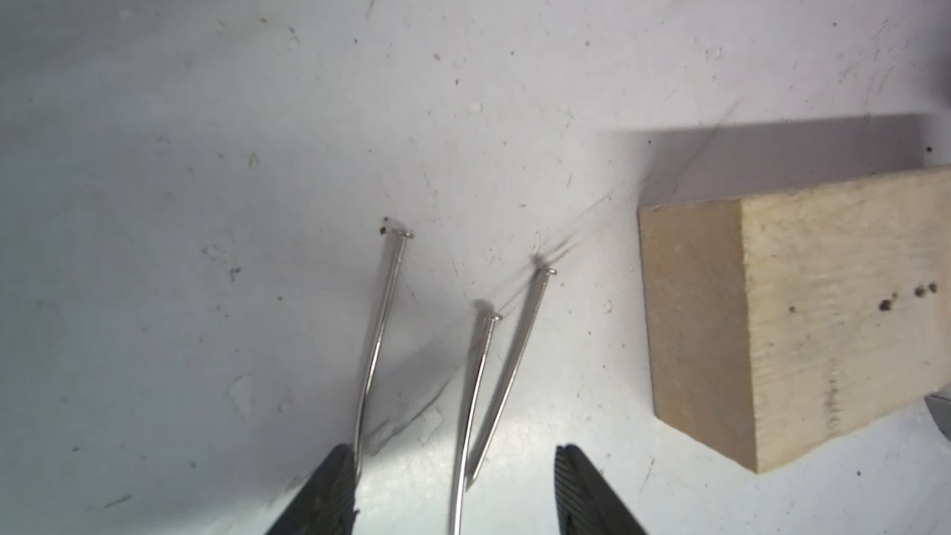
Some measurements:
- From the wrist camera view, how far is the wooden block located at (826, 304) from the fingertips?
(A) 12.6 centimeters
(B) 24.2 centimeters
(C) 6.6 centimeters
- A
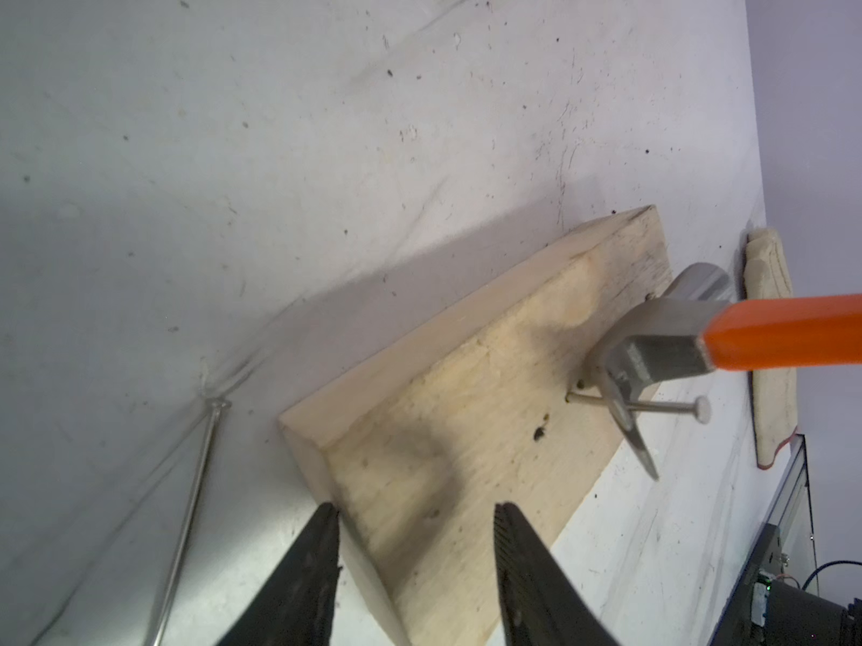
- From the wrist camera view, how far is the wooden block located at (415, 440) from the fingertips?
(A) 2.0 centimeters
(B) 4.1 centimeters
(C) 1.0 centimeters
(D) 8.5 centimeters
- A
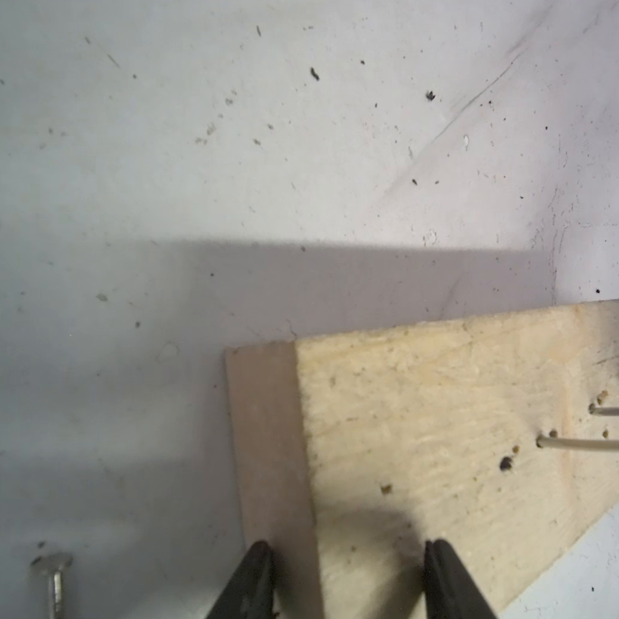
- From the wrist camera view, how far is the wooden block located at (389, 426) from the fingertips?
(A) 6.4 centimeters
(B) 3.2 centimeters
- B
